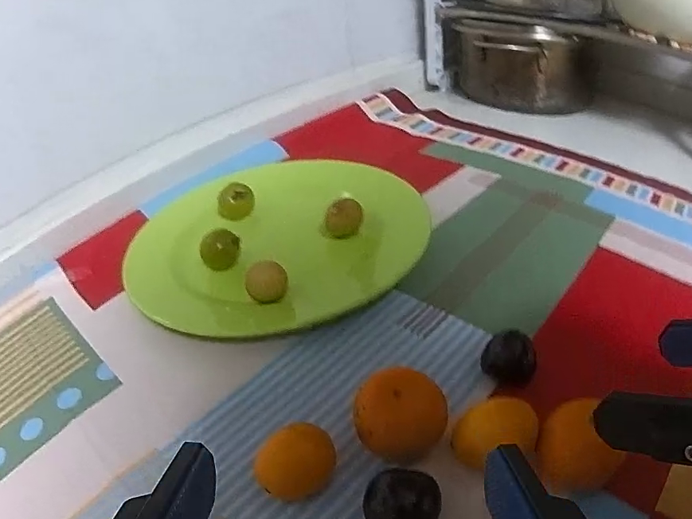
Q: Is the small orange at (401, 408)'s width under 0.7 inches? (Y/N)
A: N
Q: Which is farther from the spot the photo was taken from, the steel pot at (507, 67) or the small orange at (401, 408)?
A: The steel pot
Q: Say the depth of the lime green plate at (189, 297). Measure in inches. No need to be exact. Say it as you would aloud.
A: Twelve inches
